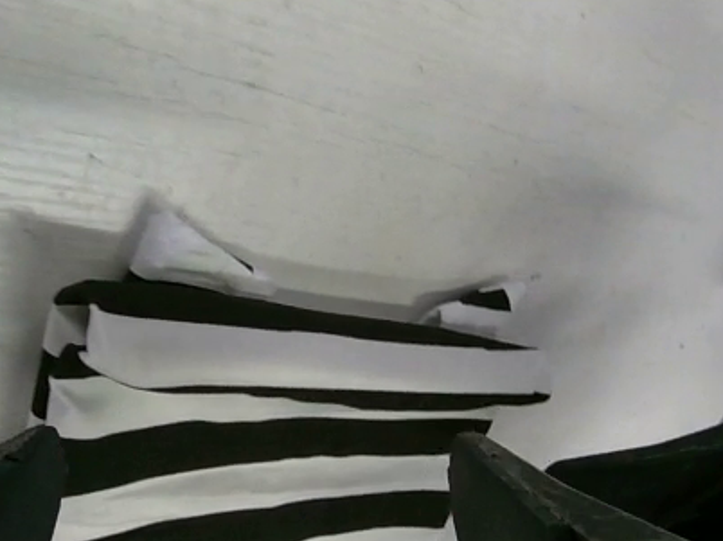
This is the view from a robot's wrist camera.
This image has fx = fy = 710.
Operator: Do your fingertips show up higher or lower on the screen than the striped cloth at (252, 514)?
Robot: In the shot, the fingertips appear higher than the striped cloth at (252, 514).
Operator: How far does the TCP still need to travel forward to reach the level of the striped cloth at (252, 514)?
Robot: I'd say 4.8 cm.
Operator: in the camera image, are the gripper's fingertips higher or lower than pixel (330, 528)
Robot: The gripper's fingertips are higher in the camera image.
